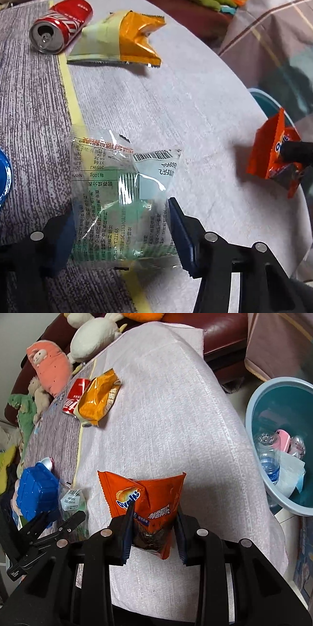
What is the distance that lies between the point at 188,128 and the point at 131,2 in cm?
37.6

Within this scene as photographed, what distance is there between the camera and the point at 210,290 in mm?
50

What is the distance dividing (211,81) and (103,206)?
0.708 feet

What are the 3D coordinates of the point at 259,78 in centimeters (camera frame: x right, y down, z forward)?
(32.1, -22.6, 44.8)

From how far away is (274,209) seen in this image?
6.78 inches

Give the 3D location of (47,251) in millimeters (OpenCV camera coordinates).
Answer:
(-46, 43, 61)

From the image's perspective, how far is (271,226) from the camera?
0.530ft

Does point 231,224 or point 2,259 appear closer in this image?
point 2,259

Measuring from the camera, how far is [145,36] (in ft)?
0.68

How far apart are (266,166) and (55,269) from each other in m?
0.17

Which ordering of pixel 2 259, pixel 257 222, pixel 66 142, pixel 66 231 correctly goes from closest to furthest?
pixel 2 259
pixel 66 231
pixel 66 142
pixel 257 222

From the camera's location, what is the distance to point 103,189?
0.10m

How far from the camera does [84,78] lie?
0.17 metres

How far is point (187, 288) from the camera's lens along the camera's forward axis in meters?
0.11

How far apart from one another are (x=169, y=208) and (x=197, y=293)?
0.268 feet

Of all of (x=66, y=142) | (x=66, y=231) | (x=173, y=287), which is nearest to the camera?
(x=66, y=231)

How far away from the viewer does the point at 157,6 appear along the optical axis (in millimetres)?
539

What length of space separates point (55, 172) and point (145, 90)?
121mm

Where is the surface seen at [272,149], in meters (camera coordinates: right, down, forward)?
(0.103, -0.006, 0.137)

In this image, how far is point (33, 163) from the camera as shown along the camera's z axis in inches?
4.68

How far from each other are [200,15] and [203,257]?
84.7cm

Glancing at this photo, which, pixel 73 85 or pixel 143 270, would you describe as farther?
pixel 73 85

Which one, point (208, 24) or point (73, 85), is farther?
point (208, 24)
